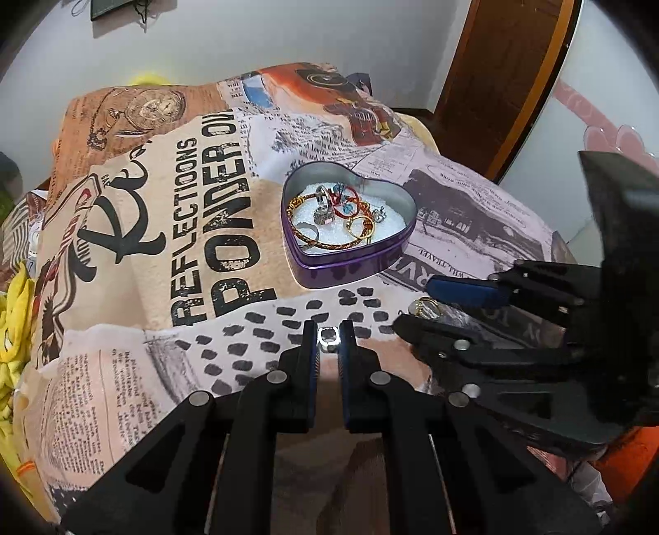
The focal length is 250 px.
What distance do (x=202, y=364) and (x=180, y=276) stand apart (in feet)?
0.211

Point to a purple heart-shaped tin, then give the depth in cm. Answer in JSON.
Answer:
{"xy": [350, 270], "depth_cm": 16.0}

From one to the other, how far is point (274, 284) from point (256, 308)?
22 millimetres

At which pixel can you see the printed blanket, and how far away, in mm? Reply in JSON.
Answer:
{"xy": [185, 231], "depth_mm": 173}

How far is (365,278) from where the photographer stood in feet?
0.570

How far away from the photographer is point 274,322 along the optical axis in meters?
0.145

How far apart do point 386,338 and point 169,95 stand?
0.566 meters

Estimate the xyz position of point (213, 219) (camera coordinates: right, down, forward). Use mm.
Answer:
(-87, -34, 173)

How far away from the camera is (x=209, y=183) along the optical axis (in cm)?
20.4

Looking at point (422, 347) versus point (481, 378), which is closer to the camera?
point (481, 378)

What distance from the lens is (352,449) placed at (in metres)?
0.103

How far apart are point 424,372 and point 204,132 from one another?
0.310 meters

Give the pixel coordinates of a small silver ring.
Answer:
(328, 338)

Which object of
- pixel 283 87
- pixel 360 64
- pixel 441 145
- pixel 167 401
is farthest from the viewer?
pixel 441 145

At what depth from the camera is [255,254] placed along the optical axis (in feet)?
0.584

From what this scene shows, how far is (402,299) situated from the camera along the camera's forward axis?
0.536 ft

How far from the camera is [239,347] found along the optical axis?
0.424ft

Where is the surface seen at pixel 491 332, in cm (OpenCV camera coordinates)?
(11.4, 4.7, 14.8)

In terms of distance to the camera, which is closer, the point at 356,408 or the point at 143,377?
the point at 356,408

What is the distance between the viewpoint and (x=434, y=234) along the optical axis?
0.200 meters
